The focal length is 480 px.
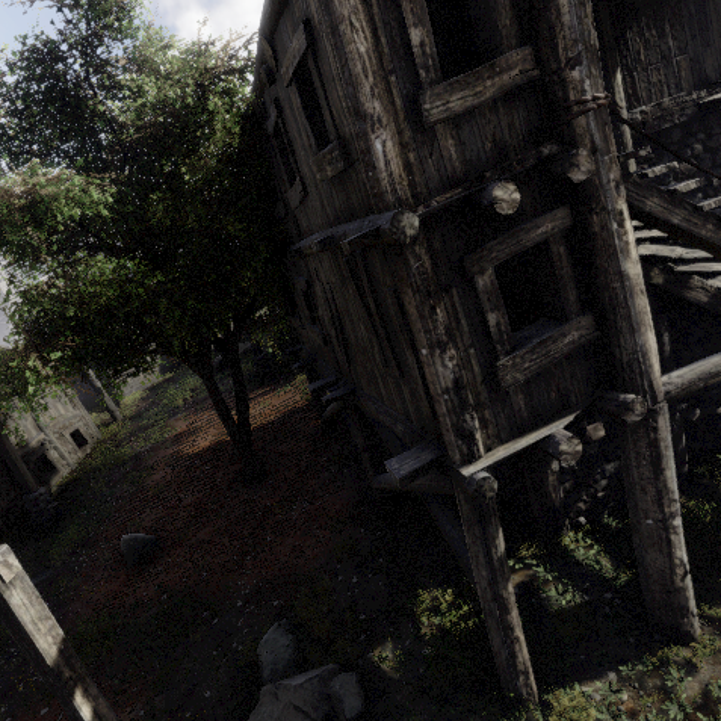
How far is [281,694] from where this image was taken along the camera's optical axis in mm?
7012

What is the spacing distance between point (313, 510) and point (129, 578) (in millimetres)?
5006

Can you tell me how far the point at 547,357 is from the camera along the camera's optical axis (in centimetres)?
564

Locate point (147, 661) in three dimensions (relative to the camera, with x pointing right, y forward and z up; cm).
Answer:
(-419, 891, -589)

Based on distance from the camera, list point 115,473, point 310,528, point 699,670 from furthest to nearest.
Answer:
point 115,473, point 310,528, point 699,670

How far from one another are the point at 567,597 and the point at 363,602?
3.35 meters

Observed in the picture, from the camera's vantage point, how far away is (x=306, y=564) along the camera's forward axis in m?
10.0

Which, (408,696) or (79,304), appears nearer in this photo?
(408,696)

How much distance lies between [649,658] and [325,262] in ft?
23.1

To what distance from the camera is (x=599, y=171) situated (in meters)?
5.31

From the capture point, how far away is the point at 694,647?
6.45 metres

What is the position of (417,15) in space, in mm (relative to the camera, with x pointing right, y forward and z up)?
(506, 4704, 3216)

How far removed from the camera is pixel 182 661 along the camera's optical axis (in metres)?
8.65

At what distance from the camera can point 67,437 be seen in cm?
1975

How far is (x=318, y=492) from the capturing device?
12424 millimetres

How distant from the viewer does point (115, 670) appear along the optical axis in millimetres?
8920

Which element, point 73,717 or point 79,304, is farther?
point 79,304

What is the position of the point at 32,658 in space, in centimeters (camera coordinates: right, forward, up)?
(-341, 460, -309)

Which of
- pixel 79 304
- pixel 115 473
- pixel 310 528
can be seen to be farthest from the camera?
pixel 115 473

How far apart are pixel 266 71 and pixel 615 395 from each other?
20.5ft

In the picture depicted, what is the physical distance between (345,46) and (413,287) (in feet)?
7.62

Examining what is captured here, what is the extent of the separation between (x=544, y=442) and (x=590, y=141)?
3.17 m
